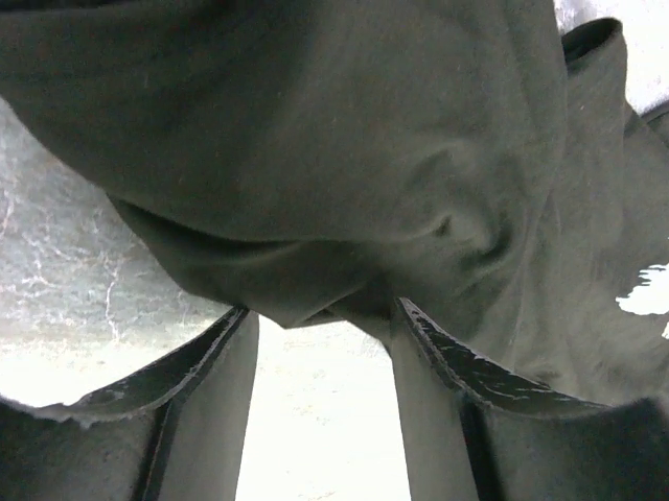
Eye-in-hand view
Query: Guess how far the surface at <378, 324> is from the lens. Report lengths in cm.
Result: The surface at <378, 324> has a depth from the camera of 15.7 cm.
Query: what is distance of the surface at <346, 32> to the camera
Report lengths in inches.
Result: Measured from the camera, the surface at <346, 32> is 3.5 in away.
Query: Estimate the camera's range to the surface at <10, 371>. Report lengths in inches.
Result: The camera sees the surface at <10, 371> at a depth of 4.7 in.
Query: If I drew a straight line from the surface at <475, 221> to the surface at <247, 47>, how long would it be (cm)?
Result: The distance separating the surface at <475, 221> and the surface at <247, 47> is roughly 9.2 cm.
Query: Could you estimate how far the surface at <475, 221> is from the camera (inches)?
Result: Along the camera's viewing axis, the surface at <475, 221> is 5.7 in out.
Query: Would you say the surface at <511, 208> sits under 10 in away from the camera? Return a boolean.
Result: true
